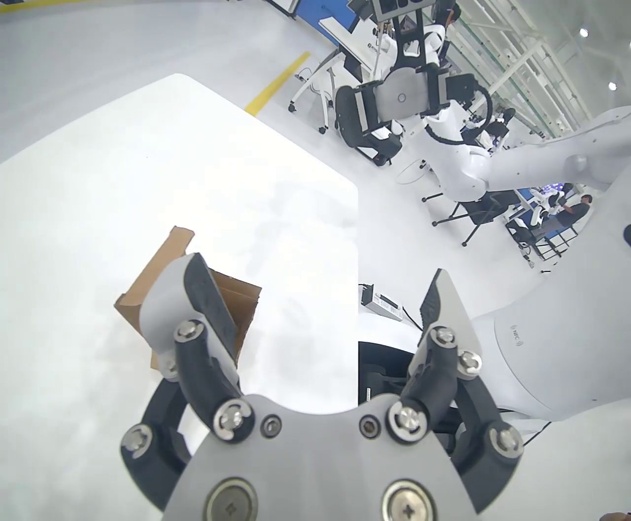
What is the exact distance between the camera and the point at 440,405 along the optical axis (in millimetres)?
66

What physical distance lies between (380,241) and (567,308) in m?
1.710

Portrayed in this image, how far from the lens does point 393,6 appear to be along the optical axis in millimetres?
220

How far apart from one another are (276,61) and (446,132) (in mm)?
3529

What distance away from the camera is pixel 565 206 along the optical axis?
13.204 feet

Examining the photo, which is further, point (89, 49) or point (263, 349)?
point (89, 49)

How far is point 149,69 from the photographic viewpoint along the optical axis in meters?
1.545

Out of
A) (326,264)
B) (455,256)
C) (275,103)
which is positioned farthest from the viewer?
(455,256)

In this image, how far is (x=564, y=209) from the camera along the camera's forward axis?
13.189ft

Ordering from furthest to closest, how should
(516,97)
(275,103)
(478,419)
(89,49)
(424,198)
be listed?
(516,97)
(424,198)
(275,103)
(89,49)
(478,419)

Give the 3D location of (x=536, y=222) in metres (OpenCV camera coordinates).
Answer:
(3.904, -0.694, 4.088)

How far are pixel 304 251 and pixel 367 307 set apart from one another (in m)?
0.984

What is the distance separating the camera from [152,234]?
0.337 meters

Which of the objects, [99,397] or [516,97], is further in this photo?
[516,97]

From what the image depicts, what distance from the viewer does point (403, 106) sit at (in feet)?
0.846

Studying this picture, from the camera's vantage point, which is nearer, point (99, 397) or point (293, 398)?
point (99, 397)

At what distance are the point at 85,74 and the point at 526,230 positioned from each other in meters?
6.010

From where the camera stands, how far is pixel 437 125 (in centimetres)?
35.2

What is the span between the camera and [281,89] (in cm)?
252.1

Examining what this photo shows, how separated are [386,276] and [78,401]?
175.7 cm

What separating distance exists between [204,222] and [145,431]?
0.380m

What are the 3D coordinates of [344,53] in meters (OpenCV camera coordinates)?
(0.190, -1.745, 1.903)

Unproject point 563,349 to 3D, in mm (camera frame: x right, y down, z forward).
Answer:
(365, 135, 328)
